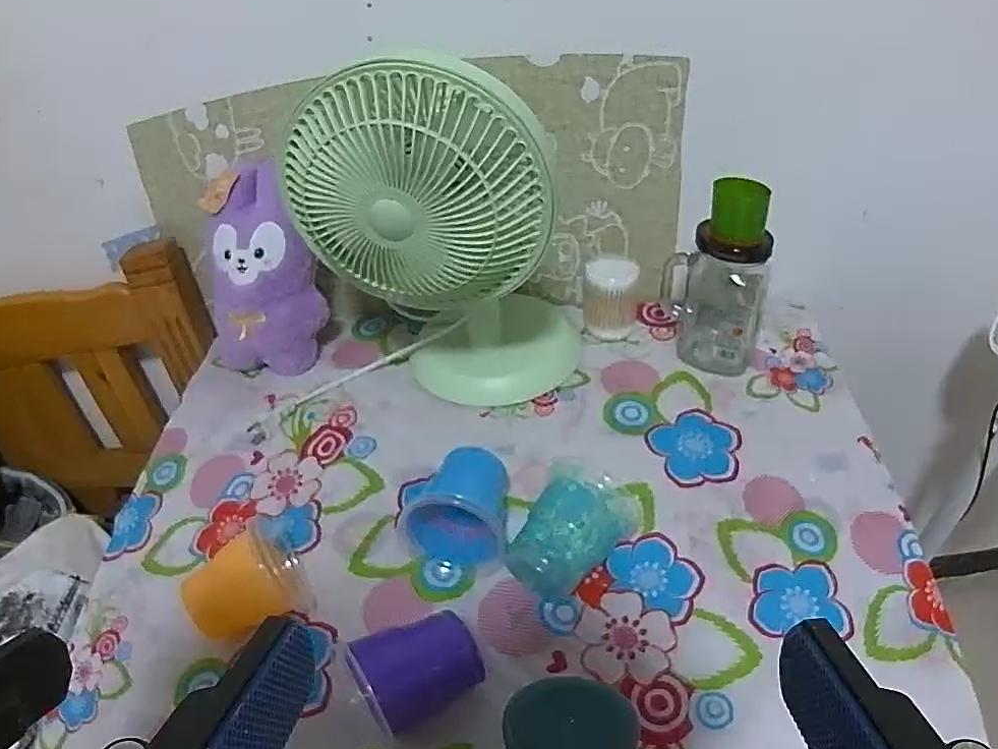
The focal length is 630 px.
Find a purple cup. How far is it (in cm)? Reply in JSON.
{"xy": [418, 668], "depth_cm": 34.2}
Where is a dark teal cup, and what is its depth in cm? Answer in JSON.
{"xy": [570, 744], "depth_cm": 26.2}
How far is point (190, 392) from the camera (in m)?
0.62
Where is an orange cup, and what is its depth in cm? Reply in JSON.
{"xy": [240, 581], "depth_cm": 38.6}
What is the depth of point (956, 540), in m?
1.15
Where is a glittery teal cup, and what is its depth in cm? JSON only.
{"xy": [566, 535], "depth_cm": 41.0}
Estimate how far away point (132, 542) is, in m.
0.48
